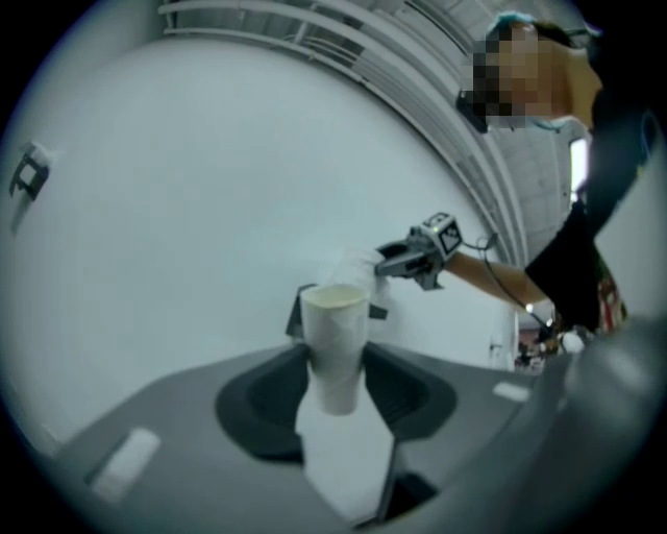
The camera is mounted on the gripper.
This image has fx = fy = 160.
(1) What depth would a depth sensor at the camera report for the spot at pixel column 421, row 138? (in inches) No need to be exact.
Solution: 38 inches
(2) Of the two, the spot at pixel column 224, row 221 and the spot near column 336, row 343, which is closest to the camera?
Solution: the spot near column 336, row 343
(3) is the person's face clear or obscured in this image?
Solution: it's pixelated
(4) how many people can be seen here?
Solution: just one
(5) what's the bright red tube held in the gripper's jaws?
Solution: the tube-like thing in the jaws isn't red, it's whitish.
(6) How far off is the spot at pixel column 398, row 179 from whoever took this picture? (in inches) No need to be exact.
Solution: 23 inches
